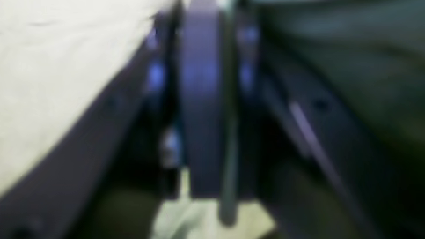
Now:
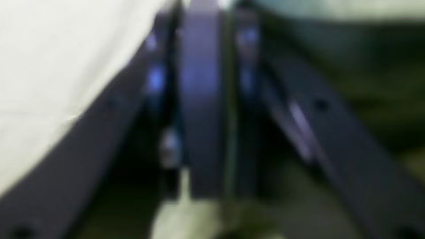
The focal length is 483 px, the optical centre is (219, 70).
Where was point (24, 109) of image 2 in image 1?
[98, 22]
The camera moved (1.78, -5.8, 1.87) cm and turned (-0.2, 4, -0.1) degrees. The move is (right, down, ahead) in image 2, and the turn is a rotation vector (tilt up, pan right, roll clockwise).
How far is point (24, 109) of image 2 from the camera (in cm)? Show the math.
In image 1: (98, 22)
Lens distortion: small
Corrected for the turn = (98, 22) rotated by (0.2, -4, 0.1) degrees = (62, 19)
Parallax in y = 19 − 109 = -90 px
Pixels from centre = 19 − 70 = -51 px
Depth = (focal length × move down − pixels from centre × move ahead) / parallax = (483 × (-5.8) − (-51) × 1.87) / (-90) = (-2801.4 − (-95.37)) / (-90) = -2706.03 / (-90) = 30.1 cm
